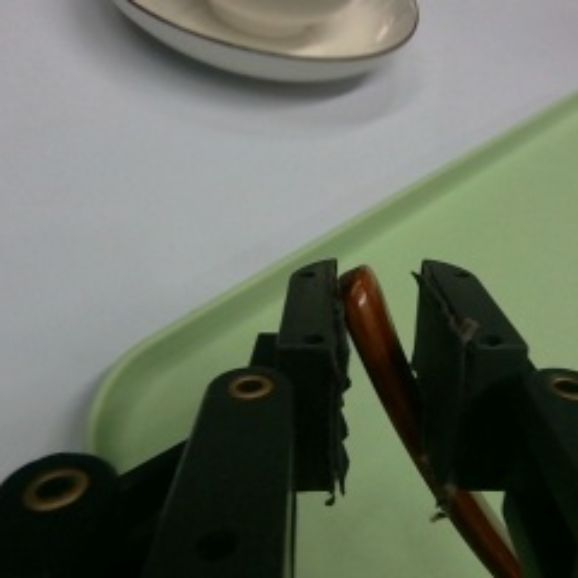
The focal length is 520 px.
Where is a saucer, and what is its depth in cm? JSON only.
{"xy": [307, 59], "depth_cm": 24.2}
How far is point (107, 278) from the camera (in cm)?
18.3
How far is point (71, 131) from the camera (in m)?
0.220
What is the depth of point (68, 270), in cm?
18.1
